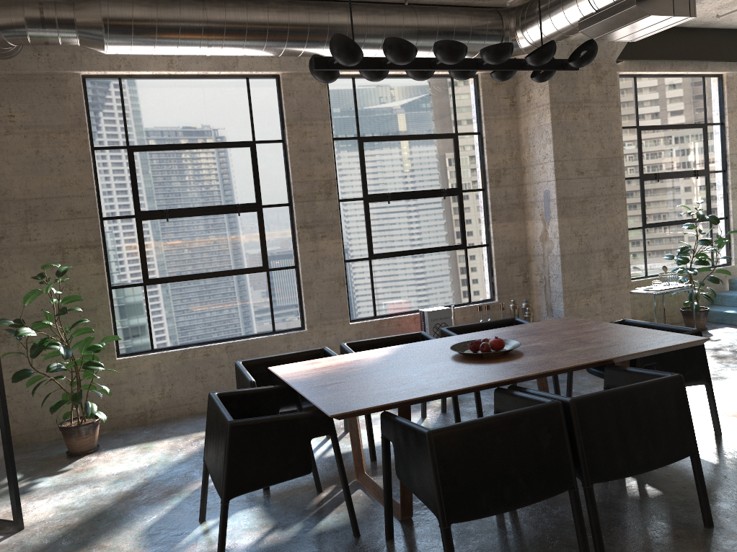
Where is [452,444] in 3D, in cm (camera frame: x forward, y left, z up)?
(270, -36, -72)

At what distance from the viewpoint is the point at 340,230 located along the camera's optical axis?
649 cm

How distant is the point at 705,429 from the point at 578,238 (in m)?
2.87

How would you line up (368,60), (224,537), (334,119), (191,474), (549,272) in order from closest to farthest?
(224,537)
(368,60)
(191,474)
(334,119)
(549,272)

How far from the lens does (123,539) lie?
356cm

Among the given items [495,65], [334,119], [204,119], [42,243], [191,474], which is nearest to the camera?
[495,65]

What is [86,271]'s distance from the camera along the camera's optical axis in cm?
564

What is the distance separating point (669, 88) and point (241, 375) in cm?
675

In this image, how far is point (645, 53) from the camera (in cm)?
759

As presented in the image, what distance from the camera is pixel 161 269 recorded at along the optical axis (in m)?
5.93

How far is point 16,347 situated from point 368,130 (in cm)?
386

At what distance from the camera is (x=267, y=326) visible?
20.8 feet

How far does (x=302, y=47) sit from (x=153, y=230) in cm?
214

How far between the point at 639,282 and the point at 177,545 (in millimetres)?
6454

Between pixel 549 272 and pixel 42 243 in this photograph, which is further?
pixel 549 272

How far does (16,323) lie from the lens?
4977mm

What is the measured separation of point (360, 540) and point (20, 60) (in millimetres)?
4713

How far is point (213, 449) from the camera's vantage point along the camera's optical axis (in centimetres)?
343

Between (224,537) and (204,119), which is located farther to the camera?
(204,119)

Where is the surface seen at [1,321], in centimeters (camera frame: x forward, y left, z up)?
(478, 274, -34)

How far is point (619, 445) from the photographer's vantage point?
9.81ft

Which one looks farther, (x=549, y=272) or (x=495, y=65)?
(x=549, y=272)

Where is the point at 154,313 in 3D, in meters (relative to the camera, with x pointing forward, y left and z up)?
(5.93, 1.98, -0.35)
